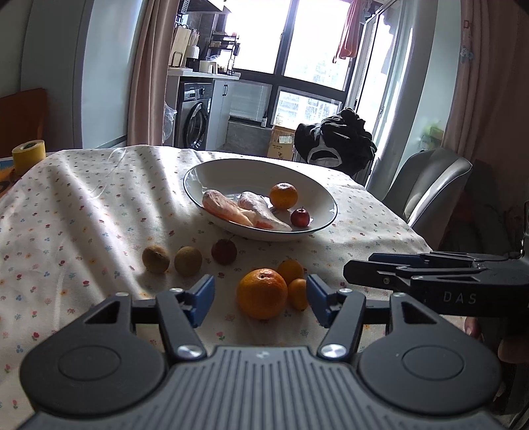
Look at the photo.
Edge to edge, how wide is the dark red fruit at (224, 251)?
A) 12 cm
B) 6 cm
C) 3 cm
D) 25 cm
C) 3 cm
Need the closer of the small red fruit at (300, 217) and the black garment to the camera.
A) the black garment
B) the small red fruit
B) the small red fruit
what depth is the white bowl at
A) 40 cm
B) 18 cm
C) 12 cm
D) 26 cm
A) 40 cm
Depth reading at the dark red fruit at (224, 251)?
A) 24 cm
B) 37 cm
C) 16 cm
A) 24 cm
